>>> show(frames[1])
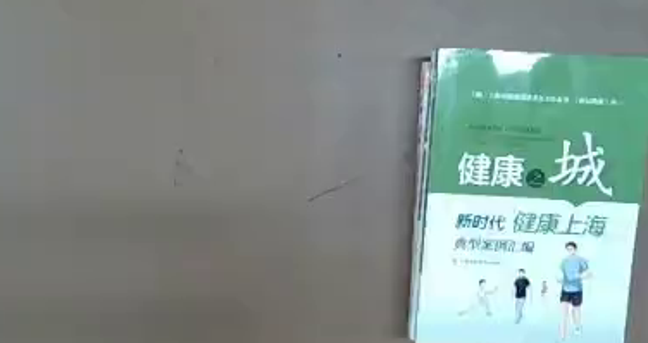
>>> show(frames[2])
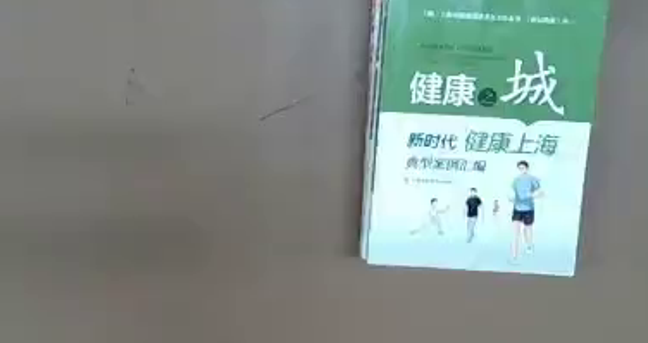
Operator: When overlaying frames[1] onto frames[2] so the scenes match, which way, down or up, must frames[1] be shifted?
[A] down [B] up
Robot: [B]
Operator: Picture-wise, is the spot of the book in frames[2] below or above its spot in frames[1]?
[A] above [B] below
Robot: [A]
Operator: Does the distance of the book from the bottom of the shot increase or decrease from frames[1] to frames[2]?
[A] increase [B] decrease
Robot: [A]
